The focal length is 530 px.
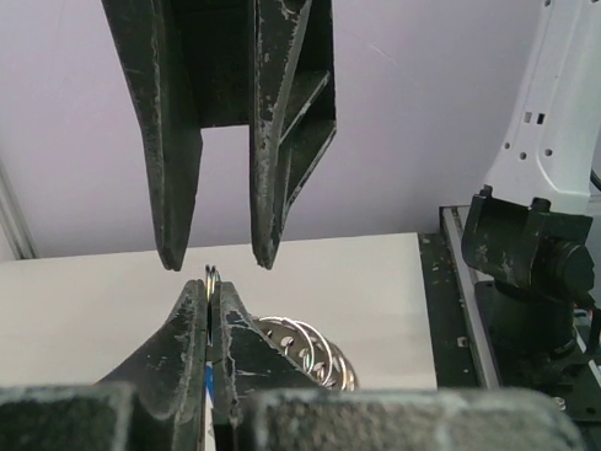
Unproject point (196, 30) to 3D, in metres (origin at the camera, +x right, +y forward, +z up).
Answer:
(-0.038, 0.187, 0.070)

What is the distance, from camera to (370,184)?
803 mm

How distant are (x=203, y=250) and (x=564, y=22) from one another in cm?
54.8

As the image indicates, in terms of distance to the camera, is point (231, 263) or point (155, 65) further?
point (231, 263)

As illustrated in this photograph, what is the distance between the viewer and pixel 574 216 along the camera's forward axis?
1.428 feet

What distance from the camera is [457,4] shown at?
0.693 m

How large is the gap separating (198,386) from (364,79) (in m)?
0.706

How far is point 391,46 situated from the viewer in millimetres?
721

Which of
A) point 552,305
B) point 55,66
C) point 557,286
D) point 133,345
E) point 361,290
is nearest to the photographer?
point 557,286

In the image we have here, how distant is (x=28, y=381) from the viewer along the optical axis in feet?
1.838

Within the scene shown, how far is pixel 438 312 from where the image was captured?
1.944 ft

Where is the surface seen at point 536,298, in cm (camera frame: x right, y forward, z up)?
(18.8, 46.2, -5.9)

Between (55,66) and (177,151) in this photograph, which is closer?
(177,151)

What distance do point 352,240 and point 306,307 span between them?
0.169 meters

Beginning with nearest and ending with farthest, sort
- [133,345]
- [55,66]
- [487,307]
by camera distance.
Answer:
[487,307]
[133,345]
[55,66]

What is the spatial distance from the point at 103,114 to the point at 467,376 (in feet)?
2.057

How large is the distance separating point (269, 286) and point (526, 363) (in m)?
0.308

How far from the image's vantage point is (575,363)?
479 millimetres

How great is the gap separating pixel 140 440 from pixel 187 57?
178mm

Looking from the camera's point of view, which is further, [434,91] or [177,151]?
[434,91]

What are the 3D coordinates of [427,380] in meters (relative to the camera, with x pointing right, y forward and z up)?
(0.112, 0.501, -0.141)

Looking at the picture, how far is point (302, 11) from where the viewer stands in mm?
158

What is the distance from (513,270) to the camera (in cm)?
44.1
